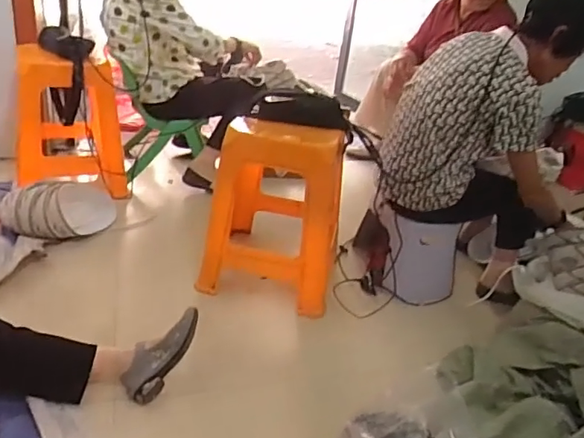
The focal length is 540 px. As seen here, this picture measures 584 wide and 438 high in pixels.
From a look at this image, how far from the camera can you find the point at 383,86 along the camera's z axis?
244.8 centimetres

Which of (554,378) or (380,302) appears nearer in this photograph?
(554,378)

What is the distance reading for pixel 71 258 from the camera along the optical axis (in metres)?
1.596

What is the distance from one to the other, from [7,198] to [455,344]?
1.394 metres

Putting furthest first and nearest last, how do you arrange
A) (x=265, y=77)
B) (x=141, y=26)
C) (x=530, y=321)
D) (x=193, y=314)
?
(x=265, y=77) > (x=141, y=26) > (x=530, y=321) > (x=193, y=314)

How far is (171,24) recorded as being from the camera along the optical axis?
1.888m

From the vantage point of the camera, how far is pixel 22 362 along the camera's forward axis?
1.106m

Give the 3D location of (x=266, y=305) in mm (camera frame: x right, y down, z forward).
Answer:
(-74, 248, 1538)

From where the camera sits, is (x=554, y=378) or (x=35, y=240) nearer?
(x=554, y=378)

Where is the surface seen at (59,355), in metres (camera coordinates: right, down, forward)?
(-0.493, 0.290, 1.129)

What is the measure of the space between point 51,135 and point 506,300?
1708 mm

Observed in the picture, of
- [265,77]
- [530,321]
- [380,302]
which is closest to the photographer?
[530,321]

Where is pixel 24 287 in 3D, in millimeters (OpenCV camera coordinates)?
(-725, 186, 1434)

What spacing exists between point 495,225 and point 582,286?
0.428 metres

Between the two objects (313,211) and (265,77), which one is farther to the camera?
(265,77)

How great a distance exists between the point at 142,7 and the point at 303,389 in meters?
1.371

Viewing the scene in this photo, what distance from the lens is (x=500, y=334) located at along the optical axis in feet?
4.449

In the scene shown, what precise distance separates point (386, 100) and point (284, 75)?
0.498 m

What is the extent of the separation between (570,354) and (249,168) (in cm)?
103.0

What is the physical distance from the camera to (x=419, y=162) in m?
1.496

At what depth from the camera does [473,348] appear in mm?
1340

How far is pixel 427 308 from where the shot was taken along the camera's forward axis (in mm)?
1478

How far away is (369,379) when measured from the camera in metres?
1.480
